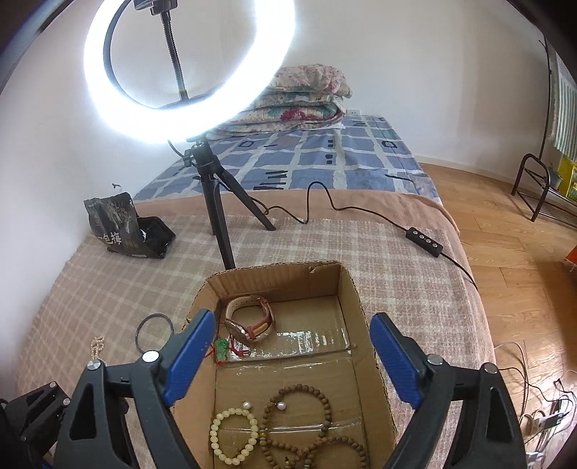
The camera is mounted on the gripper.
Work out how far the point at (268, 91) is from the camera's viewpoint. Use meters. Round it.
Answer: 0.79 m
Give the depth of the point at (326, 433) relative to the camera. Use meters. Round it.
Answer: 0.16 m
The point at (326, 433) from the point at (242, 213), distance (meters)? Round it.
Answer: 0.40 m
